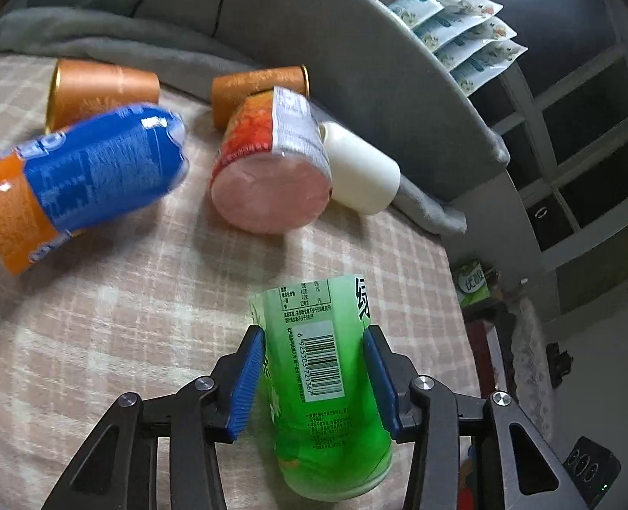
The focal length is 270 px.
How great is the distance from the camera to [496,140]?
35.4cm

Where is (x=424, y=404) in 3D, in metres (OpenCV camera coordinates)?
(0.033, 0.044, 0.066)

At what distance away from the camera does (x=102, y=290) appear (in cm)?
11.6

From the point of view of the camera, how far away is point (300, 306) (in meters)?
0.11

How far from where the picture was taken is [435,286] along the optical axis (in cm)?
36.8

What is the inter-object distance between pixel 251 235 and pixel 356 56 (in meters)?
0.24

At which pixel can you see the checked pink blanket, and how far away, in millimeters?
[101,330], 106 millimeters

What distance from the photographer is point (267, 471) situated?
0.12 m

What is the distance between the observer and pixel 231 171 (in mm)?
148

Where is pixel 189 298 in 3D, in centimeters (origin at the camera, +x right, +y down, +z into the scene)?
(-7.6, 2.6, 15.0)

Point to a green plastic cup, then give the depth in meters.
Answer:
(324, 384), 0.104 meters

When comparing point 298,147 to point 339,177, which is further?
point 339,177

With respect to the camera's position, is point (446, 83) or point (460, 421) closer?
point (460, 421)

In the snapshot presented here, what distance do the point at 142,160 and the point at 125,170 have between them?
0.01 meters

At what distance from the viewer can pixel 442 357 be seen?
11.74 inches

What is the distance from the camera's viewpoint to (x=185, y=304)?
14.7 cm

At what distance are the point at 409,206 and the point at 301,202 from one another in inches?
9.77

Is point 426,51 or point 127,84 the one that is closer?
point 127,84

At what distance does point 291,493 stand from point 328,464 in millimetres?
66
